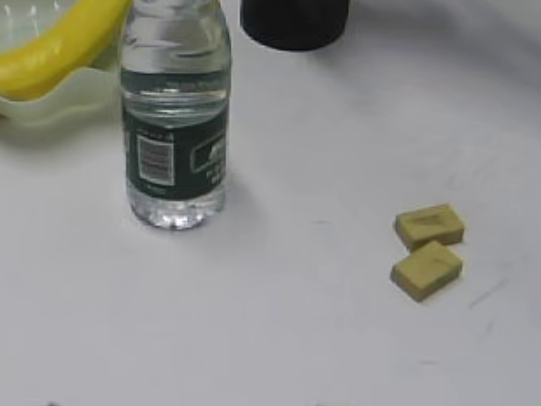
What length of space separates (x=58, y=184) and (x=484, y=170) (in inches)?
10.17

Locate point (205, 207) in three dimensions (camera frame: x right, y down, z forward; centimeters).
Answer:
(-3.7, 0.2, 48.6)

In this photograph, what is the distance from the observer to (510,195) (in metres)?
0.531

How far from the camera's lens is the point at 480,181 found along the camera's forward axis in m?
0.539

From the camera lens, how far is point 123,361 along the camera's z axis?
42.2 centimetres

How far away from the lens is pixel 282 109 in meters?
0.578

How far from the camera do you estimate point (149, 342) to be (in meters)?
0.431

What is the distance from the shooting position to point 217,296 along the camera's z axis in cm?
45.7

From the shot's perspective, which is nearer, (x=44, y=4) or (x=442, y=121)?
(x=442, y=121)

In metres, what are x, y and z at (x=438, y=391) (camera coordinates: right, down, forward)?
(0.080, 0.091, 0.426)

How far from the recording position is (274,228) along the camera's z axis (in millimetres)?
497

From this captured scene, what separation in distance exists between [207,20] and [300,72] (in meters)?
0.201

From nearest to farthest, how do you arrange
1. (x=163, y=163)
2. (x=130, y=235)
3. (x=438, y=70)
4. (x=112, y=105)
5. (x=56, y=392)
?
1. (x=56, y=392)
2. (x=163, y=163)
3. (x=130, y=235)
4. (x=112, y=105)
5. (x=438, y=70)

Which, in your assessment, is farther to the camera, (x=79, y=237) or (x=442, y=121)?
(x=442, y=121)

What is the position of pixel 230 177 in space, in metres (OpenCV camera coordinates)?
(-0.025, -0.016, 0.527)

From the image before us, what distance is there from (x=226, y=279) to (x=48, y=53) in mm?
199

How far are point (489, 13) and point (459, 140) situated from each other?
15.7 centimetres

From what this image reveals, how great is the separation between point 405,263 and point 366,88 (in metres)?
0.171

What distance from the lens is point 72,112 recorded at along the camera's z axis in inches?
21.87

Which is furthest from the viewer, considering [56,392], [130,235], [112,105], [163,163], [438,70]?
[438,70]

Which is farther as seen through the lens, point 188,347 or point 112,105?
point 112,105

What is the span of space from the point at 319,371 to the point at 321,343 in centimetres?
1.7

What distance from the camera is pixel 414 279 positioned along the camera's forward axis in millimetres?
463
